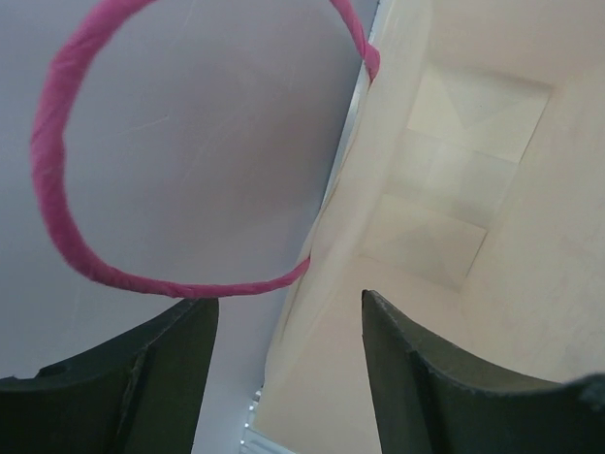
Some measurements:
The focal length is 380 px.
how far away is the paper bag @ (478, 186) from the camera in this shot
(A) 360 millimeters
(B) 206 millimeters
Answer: (A)
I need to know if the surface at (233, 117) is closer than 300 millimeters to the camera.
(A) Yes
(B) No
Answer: (A)
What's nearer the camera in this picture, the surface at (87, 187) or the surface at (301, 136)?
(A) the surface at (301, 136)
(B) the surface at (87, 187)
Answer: (B)
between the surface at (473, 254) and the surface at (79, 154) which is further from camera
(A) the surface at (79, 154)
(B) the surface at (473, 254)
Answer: (B)
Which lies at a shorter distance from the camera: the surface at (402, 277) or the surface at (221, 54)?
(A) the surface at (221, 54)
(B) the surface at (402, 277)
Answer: (A)
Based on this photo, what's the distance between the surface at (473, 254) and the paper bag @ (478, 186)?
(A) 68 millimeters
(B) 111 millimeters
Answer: (A)
